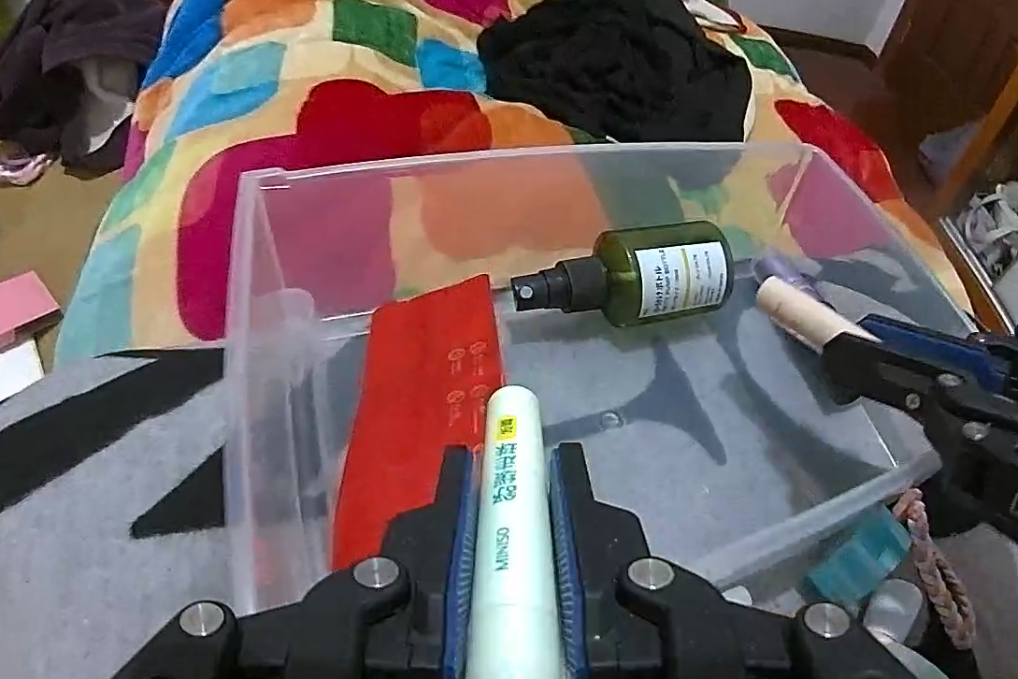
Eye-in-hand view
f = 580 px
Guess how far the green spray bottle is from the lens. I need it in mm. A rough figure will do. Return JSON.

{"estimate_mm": 224}

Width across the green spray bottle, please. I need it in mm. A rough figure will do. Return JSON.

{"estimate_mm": 39}

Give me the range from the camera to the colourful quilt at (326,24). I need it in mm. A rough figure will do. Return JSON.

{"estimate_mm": 522}

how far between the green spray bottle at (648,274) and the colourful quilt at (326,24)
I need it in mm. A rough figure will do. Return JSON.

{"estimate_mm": 485}

